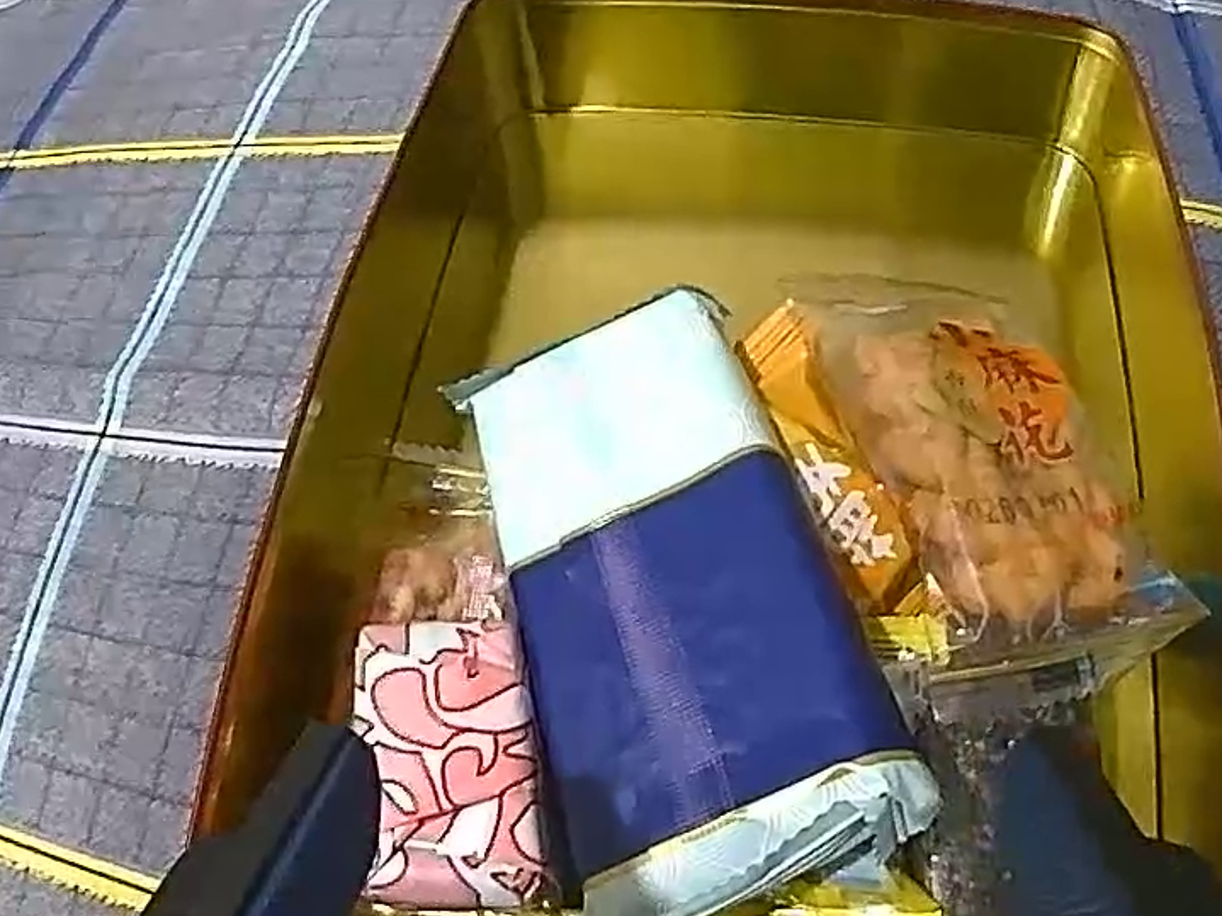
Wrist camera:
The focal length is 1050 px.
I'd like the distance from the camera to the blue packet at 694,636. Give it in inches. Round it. 7 in
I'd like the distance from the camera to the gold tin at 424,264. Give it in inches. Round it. 10 in
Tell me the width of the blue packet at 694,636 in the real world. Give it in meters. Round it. 0.05 m
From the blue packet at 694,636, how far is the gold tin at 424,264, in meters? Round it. 0.13 m
